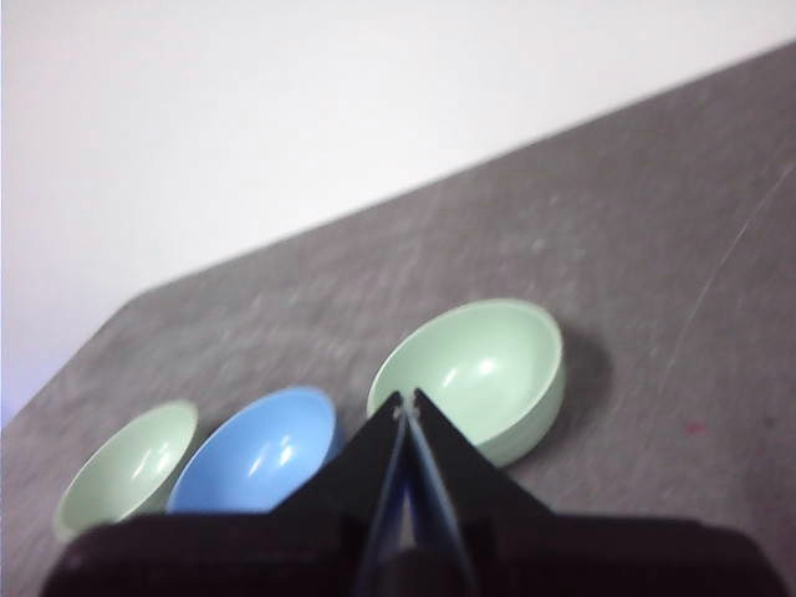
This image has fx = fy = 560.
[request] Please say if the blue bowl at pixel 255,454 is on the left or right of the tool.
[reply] Left
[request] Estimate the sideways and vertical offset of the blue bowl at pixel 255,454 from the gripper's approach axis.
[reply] Left by 12.3 cm, then down by 21.3 cm
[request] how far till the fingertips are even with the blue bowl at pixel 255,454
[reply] Approx. 26.5 cm
